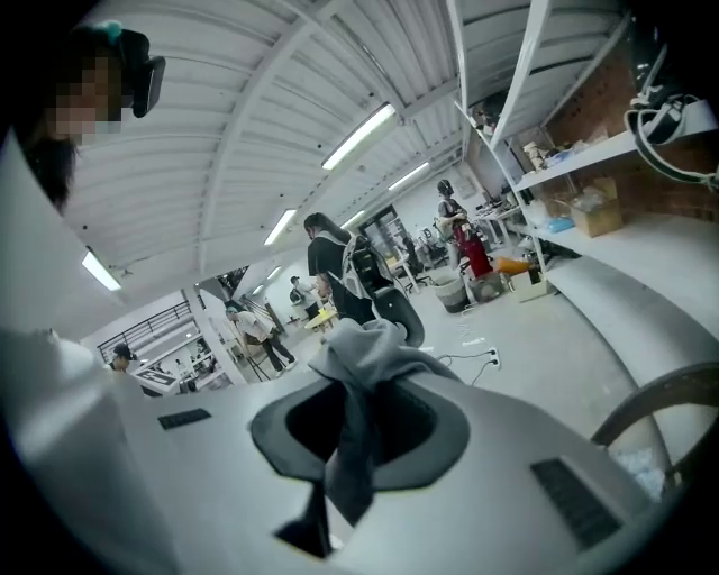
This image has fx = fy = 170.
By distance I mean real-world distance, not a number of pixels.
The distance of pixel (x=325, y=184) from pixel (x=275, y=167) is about 115 centimetres.
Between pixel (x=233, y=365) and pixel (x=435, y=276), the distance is 500 centimetres.
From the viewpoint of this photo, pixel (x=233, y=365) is 286 centimetres away.
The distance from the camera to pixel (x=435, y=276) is 384 centimetres.
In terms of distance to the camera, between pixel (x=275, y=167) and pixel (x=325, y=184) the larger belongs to pixel (x=325, y=184).
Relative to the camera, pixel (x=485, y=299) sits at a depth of 170 centimetres.
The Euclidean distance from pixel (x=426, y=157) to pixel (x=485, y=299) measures 395 centimetres.
